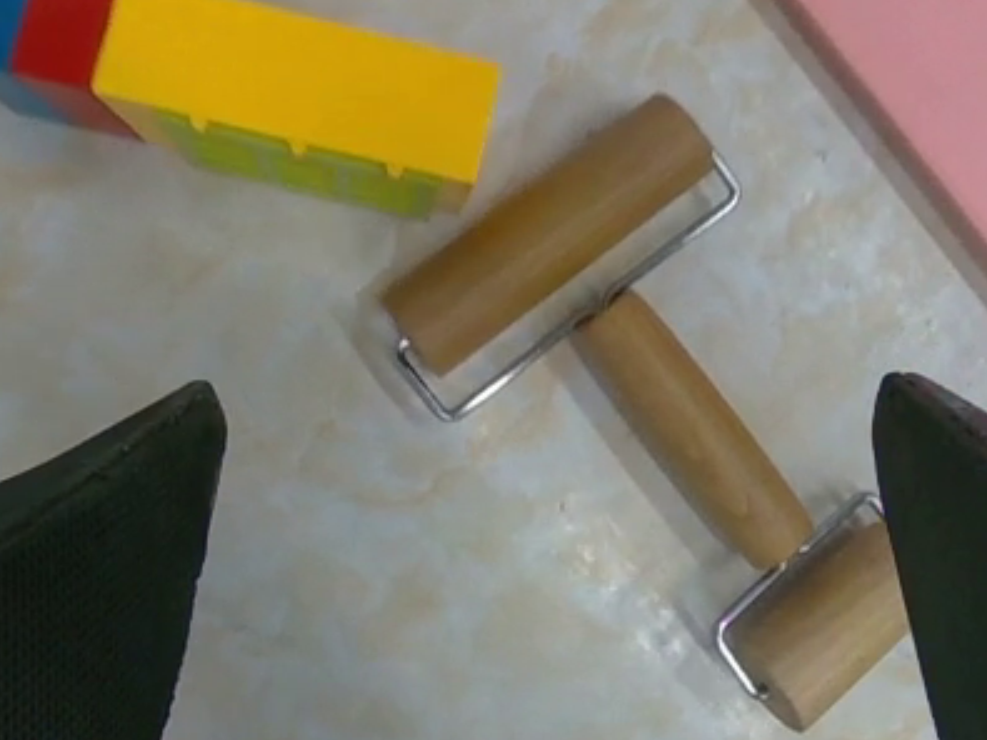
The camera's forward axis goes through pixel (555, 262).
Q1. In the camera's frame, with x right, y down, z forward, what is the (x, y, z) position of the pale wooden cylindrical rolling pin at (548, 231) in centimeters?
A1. (-0.2, -0.9, 31.1)

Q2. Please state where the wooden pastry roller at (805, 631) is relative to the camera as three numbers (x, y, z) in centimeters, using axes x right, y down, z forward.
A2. (7.1, 10.5, 30.7)

